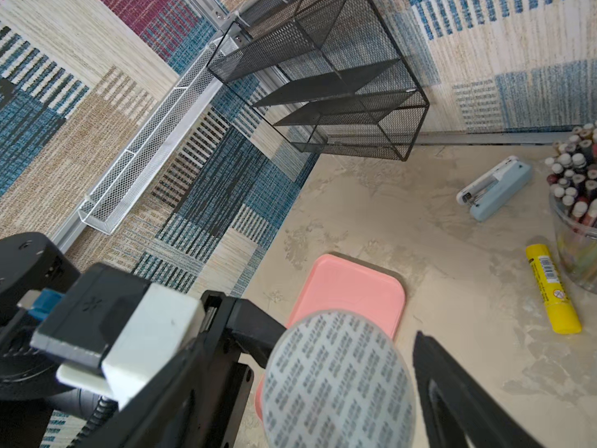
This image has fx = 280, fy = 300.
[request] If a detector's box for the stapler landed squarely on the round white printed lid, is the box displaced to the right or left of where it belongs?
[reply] left
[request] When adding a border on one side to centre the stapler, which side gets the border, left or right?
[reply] right
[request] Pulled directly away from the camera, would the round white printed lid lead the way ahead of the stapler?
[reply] no
